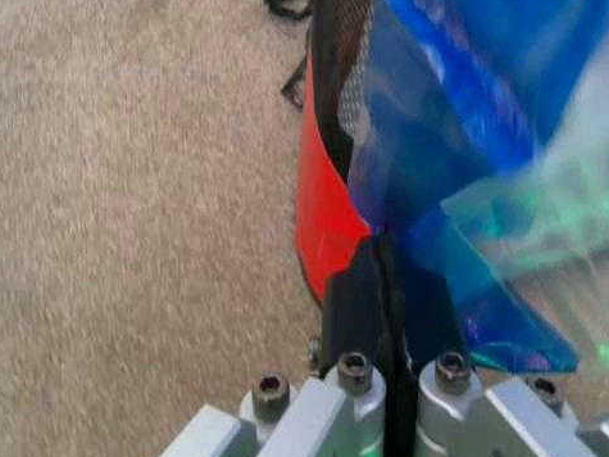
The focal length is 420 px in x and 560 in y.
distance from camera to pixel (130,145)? Around 16.1 inches
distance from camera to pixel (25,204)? Around 14.8 inches
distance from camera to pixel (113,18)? Around 18.1 inches
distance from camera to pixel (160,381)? Around 13.4 inches
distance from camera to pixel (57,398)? Around 12.9 inches
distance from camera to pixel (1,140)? Around 15.5 inches
